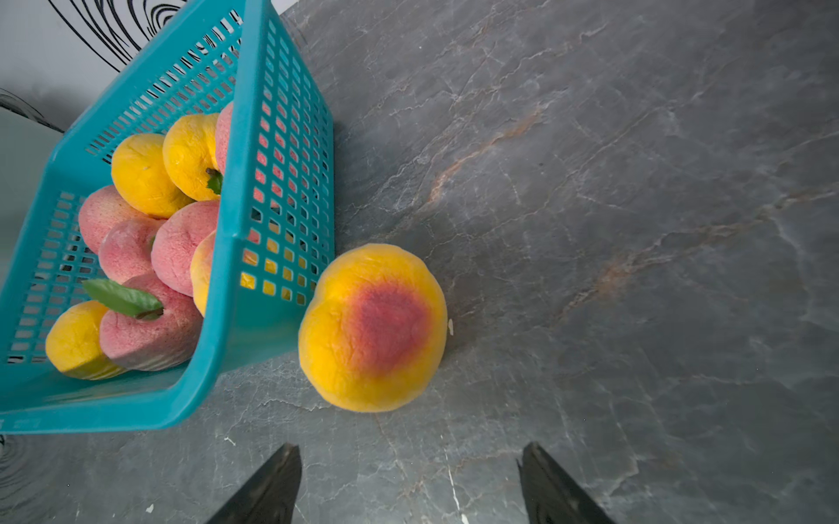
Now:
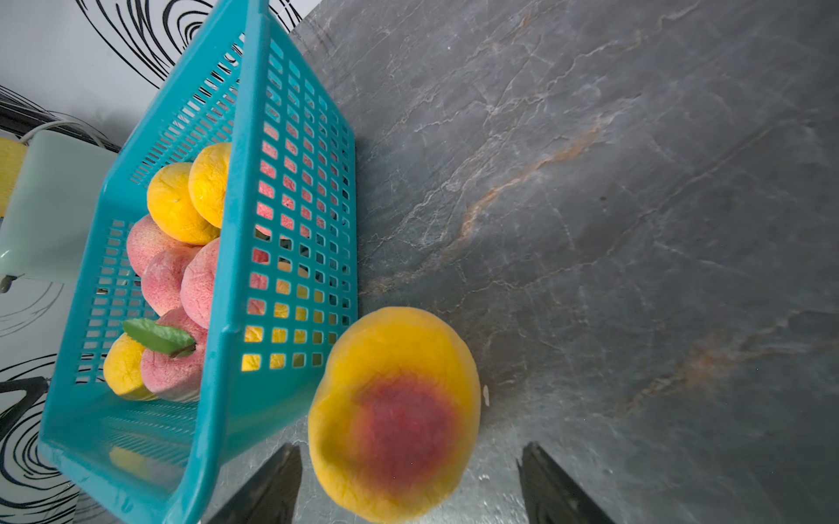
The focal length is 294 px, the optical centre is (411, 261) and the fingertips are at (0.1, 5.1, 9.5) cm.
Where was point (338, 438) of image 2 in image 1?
[331, 333]
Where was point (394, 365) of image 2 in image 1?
[379, 274]
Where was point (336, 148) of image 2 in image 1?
[318, 124]
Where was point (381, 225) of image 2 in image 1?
[357, 195]
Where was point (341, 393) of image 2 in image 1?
[333, 299]
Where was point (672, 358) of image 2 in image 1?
[589, 277]
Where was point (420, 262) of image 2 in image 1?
[393, 224]
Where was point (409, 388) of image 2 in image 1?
[392, 291]
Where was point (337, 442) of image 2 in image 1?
[330, 336]
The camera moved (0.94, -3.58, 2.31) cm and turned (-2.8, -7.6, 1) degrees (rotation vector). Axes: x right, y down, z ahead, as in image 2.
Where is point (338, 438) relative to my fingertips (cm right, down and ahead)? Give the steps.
Match in image 1: (331, 333)
Lens distortion: small
With the camera's turn undone = (331, 333) rotated by (2.8, 7.6, -1) degrees = (373, 317)
Parallax in y = 317 - 438 = -121 px
Pixels from centre = 317 - 261 = 56 px
Depth = (focal length * move down - pixels from centre * move ahead) / parallax = (294 * (-3.58) - 56 * 2.31) / (-121) = (-1052.52 - 129.36) / (-121) = -1181.88 / (-121) = 9.8 cm
Right of the camera ≈ -2.4 cm
Down from the camera ≈ 5.5 cm
From the fingertips = (right, down, depth) - fingertips = (-2.4, 5.5, 9.8) - (0.1, 5.1, 9.5) = (-2.5, 0.4, 0.3) cm
Would the fingertips close on that exact spot? maybe
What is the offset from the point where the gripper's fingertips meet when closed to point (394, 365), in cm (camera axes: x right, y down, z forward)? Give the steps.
Match in image 1: (379, 274)
Lens distortion: small
With the camera's turn undone = (379, 274) rotated by (2.8, 7.6, -1) degrees = (418, 260)
Parallax in y = 260 - 365 = -105 px
Pixels from centre = 260 - 261 = -1 px
Depth = (focal length * move down - pixels from centre * move ahead) / parallax = (294 * (-3.58) - (-1) * 2.31) / (-105) = (-1052.52 - (-2.31)) / (-105) = -1050.21 / (-105) = 10.0 cm
Right of the camera ≈ -0.6 cm
Down from the camera ≈ 3.3 cm
From the fingertips = (right, down, depth) - fingertips = (-0.6, 3.3, 10.0) - (0.1, 5.1, 9.5) = (-0.7, -1.8, 0.5) cm
Would the fingertips close on that exact spot? maybe
